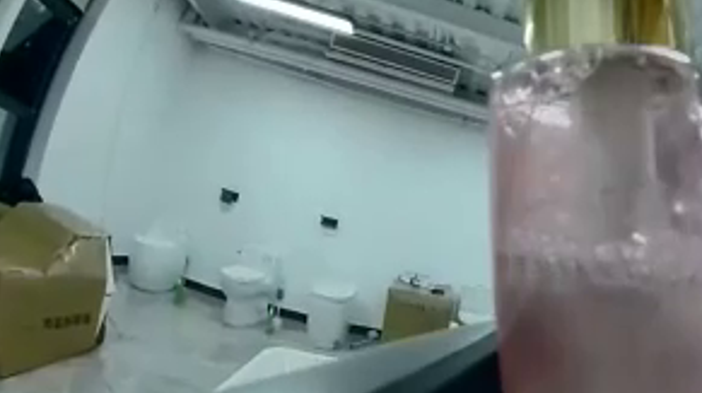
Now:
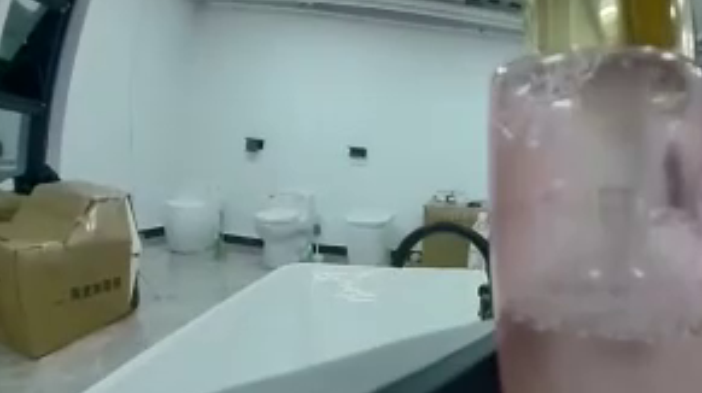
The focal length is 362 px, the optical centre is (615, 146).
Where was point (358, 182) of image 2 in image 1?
[326, 252]
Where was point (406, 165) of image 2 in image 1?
[375, 242]
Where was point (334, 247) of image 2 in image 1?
[294, 312]
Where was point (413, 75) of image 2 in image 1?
[394, 155]
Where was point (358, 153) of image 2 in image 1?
[330, 222]
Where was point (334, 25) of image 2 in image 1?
[324, 94]
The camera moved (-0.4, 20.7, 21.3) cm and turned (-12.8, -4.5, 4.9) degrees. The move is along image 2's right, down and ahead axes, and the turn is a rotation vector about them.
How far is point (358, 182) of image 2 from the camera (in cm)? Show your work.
In image 1: (326, 252)
Lens distortion: too large to triangulate
Depth: about 311.7 cm
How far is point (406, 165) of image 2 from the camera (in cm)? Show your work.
In image 1: (375, 242)
Lens distortion: too large to triangulate
Depth: about 332.7 cm
